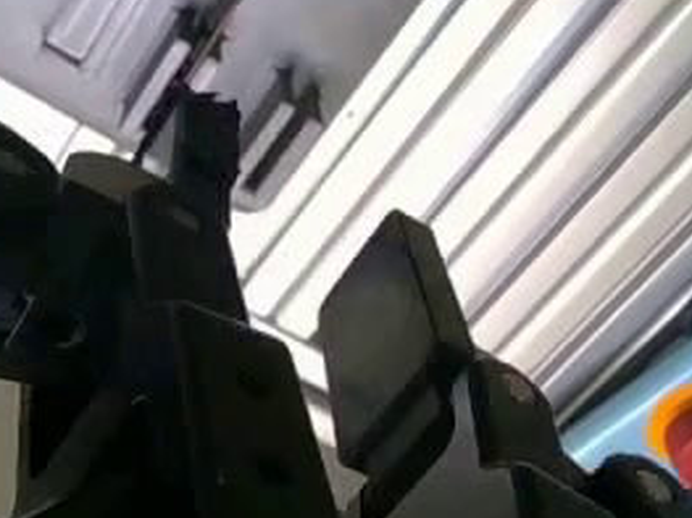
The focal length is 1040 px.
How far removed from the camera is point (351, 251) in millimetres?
366

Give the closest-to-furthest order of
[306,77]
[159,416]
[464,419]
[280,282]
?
[159,416]
[464,419]
[306,77]
[280,282]

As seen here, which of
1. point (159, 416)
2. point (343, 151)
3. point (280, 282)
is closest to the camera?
point (159, 416)

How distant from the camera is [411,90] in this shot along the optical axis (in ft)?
1.103

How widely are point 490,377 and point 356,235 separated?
0.794 feet

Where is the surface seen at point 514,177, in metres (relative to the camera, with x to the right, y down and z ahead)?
(0.056, -0.027, 0.356)

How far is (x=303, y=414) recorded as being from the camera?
89 millimetres

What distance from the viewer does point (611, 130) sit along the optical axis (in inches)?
13.77

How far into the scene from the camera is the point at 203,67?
30.8cm

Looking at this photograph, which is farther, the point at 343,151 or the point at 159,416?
the point at 343,151

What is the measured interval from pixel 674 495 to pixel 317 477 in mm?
53

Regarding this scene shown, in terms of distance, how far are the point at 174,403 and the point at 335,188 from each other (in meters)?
0.270

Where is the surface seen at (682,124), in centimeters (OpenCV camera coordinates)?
(11.0, -4.4, 35.1)

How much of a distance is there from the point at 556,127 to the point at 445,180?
0.040 m

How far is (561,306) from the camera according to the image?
385 mm

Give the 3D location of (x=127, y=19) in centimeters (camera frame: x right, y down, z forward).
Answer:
(-6.5, -7.1, 30.5)

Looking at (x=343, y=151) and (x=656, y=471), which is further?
(x=343, y=151)

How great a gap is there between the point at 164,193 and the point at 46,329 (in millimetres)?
24

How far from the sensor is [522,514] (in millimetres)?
95

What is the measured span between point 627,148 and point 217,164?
0.248 m

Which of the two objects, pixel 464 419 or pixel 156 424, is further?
pixel 464 419

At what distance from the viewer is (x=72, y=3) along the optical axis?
29.8cm

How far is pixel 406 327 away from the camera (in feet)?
0.438
